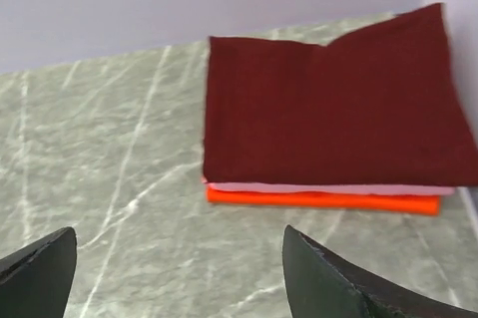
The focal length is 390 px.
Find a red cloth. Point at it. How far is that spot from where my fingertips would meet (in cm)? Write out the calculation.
Where the fingertips would meet: pixel (177, 237), depth ≈ 14.9 cm
Red cloth: pixel (361, 109), depth ≈ 41.5 cm
Ahead = object depth − fingertip depth = 41.5 − 14.9 = 26.6 cm
Right of the fingertips ≈ 18.6 cm
Down from the fingertips ≈ -10.4 cm
Straight-line distance = √(ahead² + right² + down²) = √(26.6² + 18.6² + (-10.4)²) = 34.1 cm
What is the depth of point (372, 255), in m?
0.403
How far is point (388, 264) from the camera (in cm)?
39.6
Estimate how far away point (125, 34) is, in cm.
59.3
